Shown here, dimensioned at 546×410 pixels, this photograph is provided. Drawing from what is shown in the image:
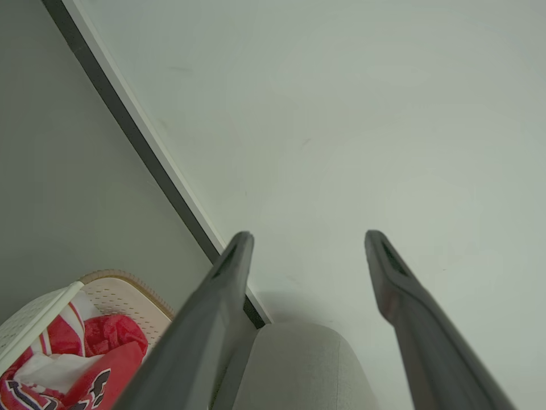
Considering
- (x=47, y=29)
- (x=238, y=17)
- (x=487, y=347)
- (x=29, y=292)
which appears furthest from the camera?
(x=487, y=347)

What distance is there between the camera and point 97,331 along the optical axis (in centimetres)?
41.4

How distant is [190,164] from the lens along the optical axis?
659mm

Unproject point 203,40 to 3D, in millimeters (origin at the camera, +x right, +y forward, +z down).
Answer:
(-122, 517, -293)

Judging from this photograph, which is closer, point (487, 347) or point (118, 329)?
point (118, 329)

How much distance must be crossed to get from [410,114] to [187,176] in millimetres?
496

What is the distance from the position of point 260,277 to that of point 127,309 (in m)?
0.401

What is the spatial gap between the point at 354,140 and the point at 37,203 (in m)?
0.551

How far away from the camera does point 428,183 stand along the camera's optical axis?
54.6 centimetres

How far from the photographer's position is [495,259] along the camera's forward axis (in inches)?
23.52

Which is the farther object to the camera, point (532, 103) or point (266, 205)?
point (266, 205)

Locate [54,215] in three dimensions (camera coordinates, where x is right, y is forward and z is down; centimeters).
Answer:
(-35.8, 48.3, 1.8)

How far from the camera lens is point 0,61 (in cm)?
46.3

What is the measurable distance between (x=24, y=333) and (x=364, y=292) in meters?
0.688

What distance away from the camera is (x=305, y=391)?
55.0 cm

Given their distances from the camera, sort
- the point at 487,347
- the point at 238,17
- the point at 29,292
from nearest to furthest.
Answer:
the point at 29,292 → the point at 238,17 → the point at 487,347

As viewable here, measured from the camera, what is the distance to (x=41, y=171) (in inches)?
18.96

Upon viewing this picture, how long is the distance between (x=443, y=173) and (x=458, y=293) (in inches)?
14.15

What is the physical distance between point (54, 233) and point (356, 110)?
1.830 feet

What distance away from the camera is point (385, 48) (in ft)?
1.484

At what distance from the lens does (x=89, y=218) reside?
53.3 centimetres

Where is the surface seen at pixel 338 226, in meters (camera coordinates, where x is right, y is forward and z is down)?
(0.157, 0.652, 0.052)

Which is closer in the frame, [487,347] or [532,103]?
[532,103]
